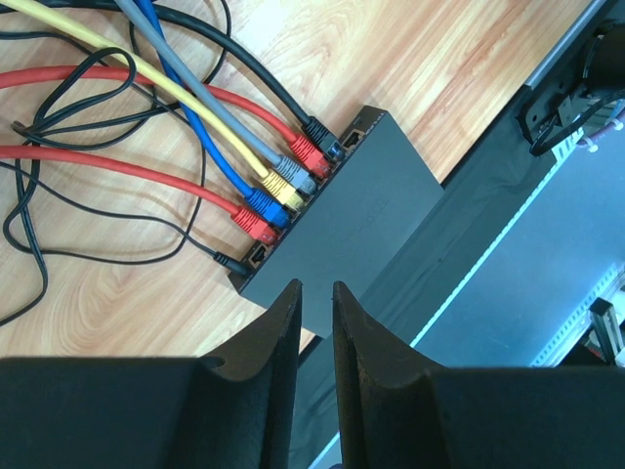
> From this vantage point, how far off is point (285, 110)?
~24.4 cm
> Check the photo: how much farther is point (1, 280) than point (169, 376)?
~17.2 cm
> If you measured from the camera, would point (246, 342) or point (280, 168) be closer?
Point (246, 342)
